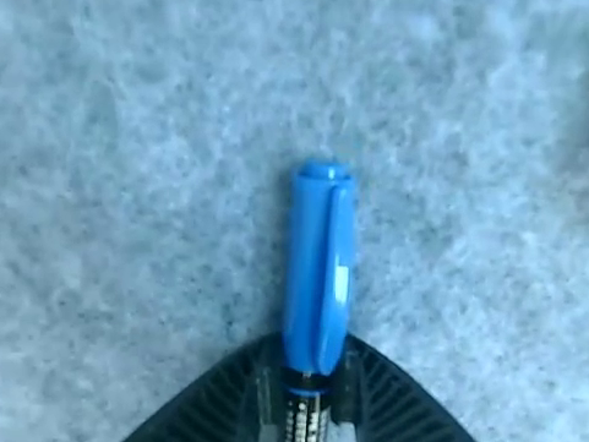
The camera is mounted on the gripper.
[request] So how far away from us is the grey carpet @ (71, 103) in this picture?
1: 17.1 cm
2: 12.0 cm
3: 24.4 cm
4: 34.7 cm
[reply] 2: 12.0 cm
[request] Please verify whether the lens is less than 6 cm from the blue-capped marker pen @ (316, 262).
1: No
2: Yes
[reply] 1: No
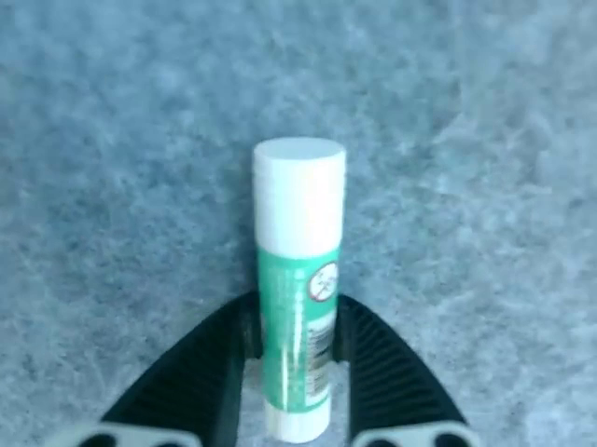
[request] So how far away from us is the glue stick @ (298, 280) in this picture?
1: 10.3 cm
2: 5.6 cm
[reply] 1: 10.3 cm
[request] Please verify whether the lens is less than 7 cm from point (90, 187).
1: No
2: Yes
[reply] 1: No
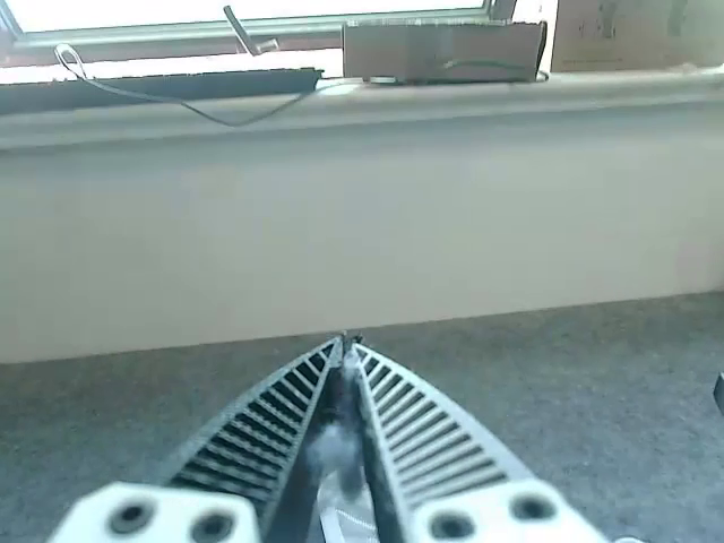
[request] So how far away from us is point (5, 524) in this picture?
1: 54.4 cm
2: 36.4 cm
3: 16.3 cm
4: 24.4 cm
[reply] 2: 36.4 cm
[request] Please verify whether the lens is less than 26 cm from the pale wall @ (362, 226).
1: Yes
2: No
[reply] 2: No
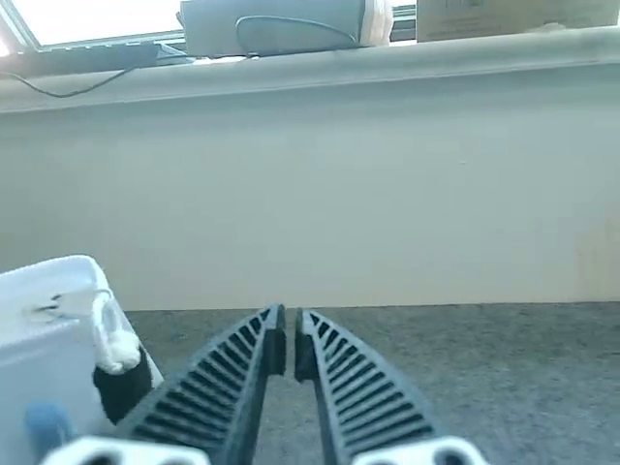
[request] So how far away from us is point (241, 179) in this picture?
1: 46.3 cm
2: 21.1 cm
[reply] 1: 46.3 cm
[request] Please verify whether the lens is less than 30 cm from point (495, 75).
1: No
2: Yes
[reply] 1: No
